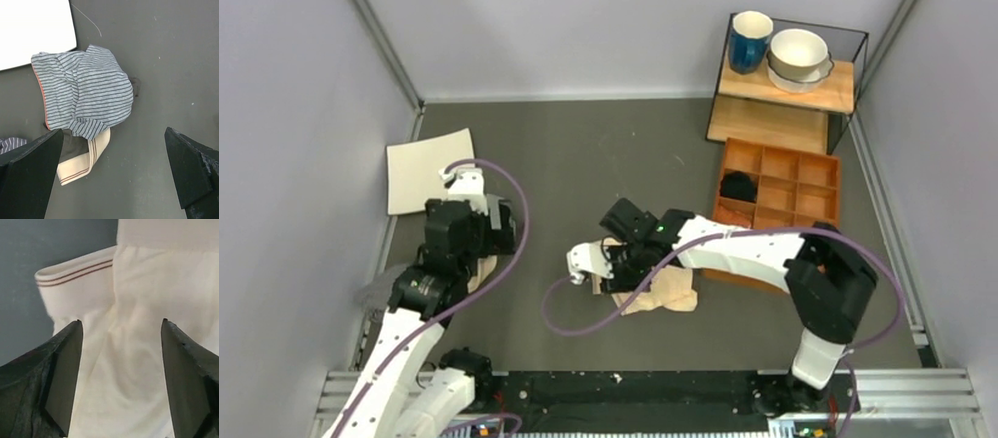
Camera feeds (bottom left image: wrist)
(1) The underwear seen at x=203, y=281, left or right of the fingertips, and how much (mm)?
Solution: 56 mm right.
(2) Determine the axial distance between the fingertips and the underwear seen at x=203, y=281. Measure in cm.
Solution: 4.4 cm.
